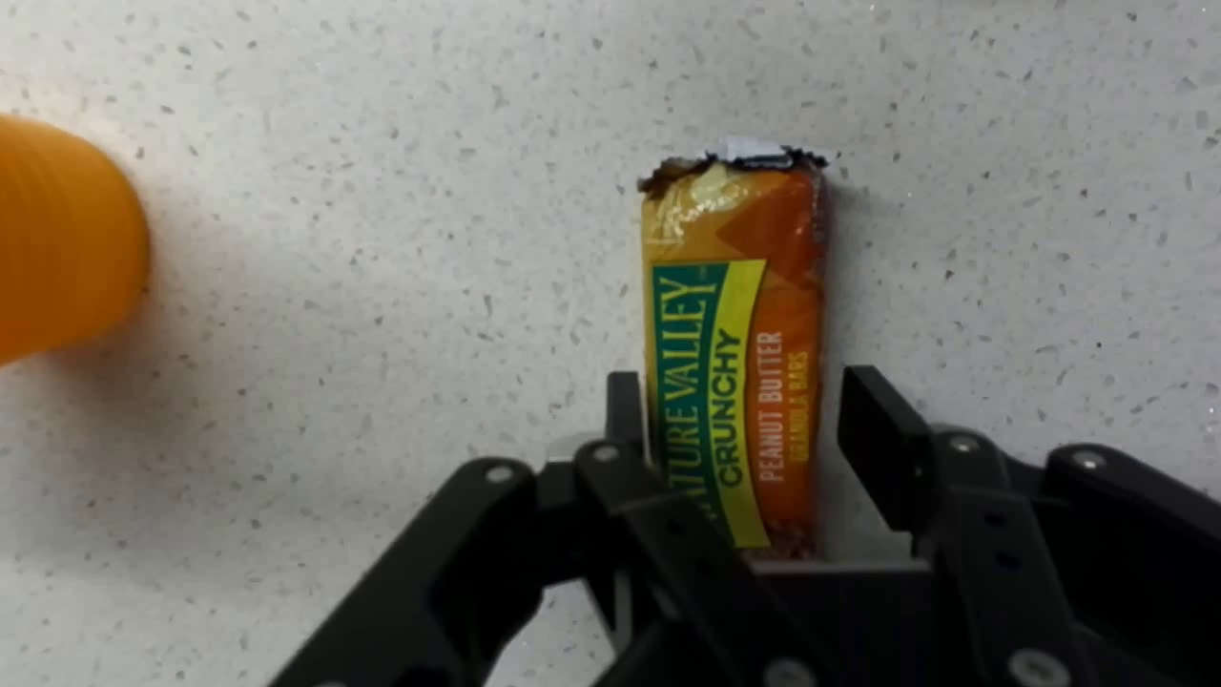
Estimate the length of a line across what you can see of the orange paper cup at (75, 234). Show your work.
Real span ≈ 5.2 cm
Opposite edges: (75, 135), (75, 344)
Span in pixels = 344 - 135 = 209 px
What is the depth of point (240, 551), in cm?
19.9
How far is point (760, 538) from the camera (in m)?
0.161
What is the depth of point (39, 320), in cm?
15.6
